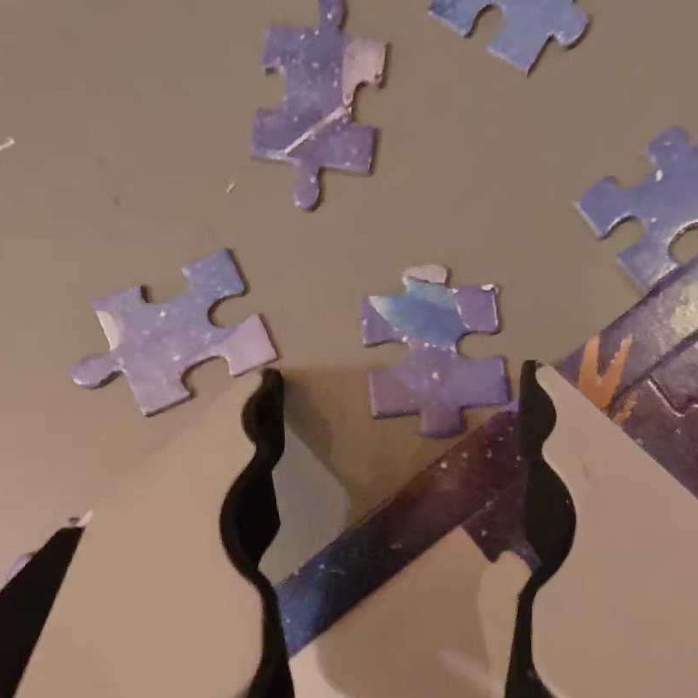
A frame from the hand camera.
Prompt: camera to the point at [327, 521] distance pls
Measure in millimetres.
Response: It's 149 millimetres away.

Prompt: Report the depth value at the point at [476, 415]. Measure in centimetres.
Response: It's about 15.3 centimetres away.

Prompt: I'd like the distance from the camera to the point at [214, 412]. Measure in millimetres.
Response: I'd say 122 millimetres.

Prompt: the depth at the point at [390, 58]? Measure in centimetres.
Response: Roughly 17.1 centimetres from the viewpoint.

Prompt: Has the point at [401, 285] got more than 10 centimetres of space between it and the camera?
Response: yes

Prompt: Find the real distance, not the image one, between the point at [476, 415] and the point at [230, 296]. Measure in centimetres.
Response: Approximately 6.1 centimetres.

